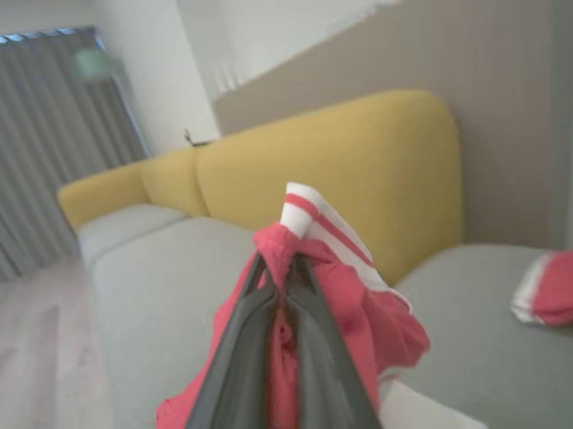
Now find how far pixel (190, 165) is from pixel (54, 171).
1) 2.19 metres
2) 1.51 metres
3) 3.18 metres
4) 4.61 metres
1) 2.19 metres
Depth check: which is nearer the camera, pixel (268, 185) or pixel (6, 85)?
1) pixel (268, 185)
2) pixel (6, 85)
1) pixel (268, 185)
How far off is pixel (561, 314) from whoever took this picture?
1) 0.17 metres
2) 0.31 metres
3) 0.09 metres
2) 0.31 metres
